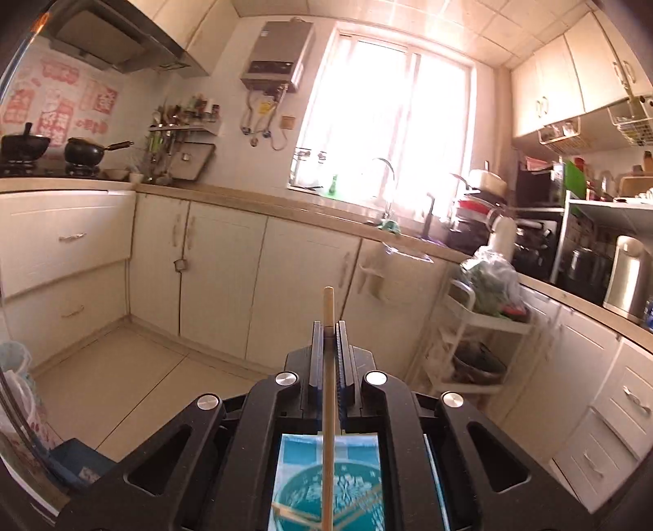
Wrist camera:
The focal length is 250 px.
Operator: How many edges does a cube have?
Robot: Twelve edges
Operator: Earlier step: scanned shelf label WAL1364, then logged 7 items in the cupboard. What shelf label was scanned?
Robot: WAL1364
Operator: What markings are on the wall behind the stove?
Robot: Red printed designs
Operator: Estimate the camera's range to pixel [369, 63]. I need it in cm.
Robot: About 135.2 cm.
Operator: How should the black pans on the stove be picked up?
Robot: Hold each one by its handle and keep it level, in case it is hot or full.
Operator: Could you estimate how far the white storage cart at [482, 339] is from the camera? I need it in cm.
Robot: About 90.9 cm.
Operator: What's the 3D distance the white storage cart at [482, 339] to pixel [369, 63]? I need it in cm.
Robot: About 186.5 cm.
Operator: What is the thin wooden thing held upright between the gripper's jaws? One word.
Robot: Stick
